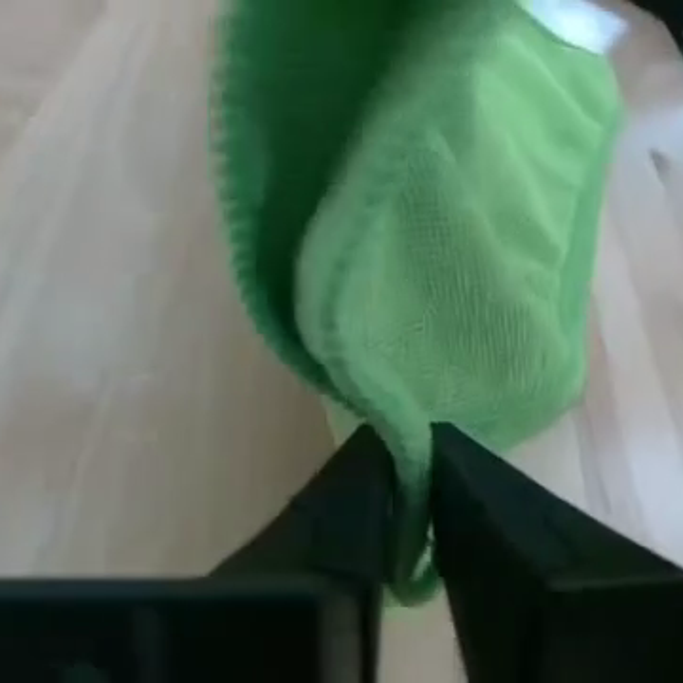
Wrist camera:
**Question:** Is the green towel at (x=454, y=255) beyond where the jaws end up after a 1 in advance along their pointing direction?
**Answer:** yes

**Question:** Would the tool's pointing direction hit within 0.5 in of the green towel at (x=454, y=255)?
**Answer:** no

